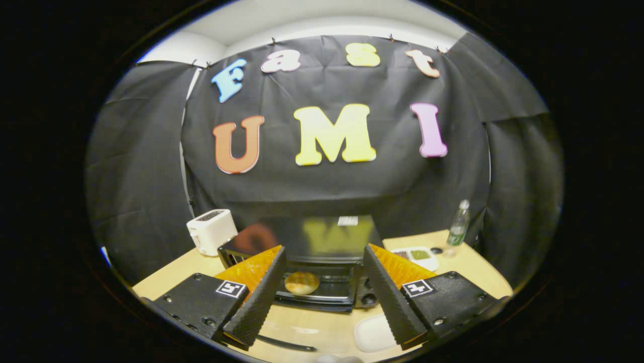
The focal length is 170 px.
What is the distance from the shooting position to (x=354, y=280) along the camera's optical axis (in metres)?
0.248

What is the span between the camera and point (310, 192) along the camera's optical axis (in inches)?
27.48

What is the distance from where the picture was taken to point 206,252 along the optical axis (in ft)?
1.573

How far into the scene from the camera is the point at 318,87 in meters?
0.676

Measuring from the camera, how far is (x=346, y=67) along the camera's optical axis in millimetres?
641

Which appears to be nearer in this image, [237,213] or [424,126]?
[424,126]

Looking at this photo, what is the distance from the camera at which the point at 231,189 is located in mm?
720

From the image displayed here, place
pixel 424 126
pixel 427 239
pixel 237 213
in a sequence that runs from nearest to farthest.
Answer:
1. pixel 427 239
2. pixel 424 126
3. pixel 237 213

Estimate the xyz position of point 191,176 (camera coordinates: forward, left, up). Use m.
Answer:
(0.714, 0.776, 0.055)

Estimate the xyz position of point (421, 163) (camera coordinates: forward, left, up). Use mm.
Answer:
(637, -457, 114)

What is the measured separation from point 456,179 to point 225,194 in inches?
47.26

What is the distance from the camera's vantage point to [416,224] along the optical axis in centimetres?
66.5

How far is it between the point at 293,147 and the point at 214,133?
0.485 meters

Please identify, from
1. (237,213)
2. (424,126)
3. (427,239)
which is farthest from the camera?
(237,213)

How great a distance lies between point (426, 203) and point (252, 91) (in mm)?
1118

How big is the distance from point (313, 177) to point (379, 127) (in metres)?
0.397

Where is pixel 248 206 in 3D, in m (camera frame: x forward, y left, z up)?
(0.716, 0.360, -0.121)

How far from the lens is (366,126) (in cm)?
66.9

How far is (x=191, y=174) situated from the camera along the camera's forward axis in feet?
2.327

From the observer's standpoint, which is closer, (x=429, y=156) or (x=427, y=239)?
(x=427, y=239)

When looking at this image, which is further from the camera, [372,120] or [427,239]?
[372,120]

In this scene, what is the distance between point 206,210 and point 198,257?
0.367 meters

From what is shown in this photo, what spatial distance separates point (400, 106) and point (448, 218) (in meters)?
0.693
